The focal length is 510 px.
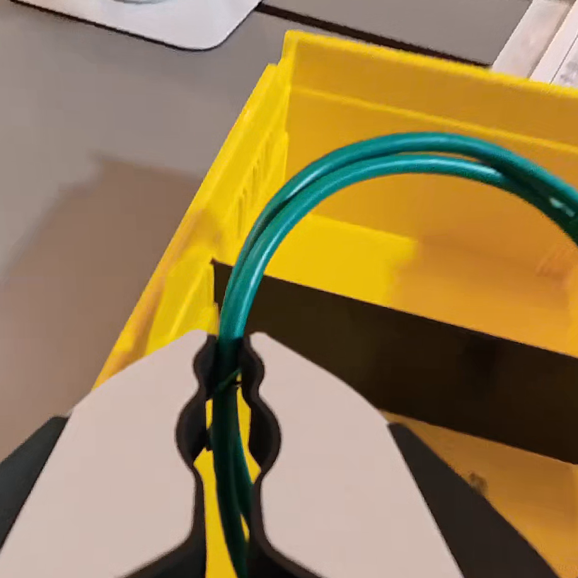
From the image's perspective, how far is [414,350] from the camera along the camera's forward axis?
22.3cm

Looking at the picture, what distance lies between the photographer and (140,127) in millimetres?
393

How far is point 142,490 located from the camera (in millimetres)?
74

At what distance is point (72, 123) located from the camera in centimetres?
38.5

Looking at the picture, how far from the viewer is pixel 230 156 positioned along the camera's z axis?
217mm
